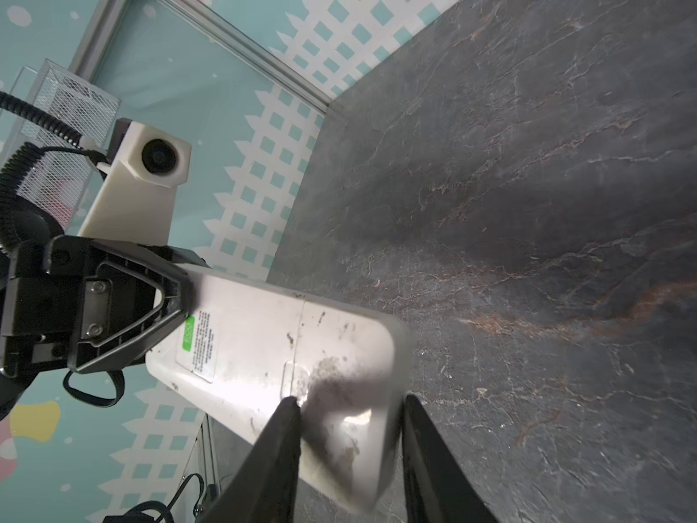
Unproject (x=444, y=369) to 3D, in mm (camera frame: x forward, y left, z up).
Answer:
(210, -68, -71)

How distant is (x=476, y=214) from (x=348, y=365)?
0.595ft

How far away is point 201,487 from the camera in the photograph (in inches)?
20.51

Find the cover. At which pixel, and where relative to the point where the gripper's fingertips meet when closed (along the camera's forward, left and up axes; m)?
(346, 344), offset (-0.005, 0.000, 0.023)

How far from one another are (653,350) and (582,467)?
5.9 centimetres

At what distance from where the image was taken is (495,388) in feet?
0.58

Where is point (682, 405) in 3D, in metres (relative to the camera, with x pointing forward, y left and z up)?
(0.117, -0.133, -0.053)

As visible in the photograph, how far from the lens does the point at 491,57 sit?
10.44 inches

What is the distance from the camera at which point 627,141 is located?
157 millimetres

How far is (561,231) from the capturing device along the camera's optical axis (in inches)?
6.78

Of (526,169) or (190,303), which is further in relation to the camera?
(526,169)

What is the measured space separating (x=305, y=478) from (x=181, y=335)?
0.317 ft

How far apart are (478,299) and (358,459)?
0.15 metres

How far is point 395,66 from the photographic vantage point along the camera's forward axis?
430 mm

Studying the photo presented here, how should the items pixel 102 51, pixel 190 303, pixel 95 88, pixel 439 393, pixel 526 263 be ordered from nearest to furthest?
pixel 190 303 → pixel 526 263 → pixel 439 393 → pixel 95 88 → pixel 102 51

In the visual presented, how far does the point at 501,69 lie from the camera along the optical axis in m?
0.25

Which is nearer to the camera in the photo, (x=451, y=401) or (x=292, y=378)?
(x=292, y=378)

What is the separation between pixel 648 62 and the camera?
0.522ft
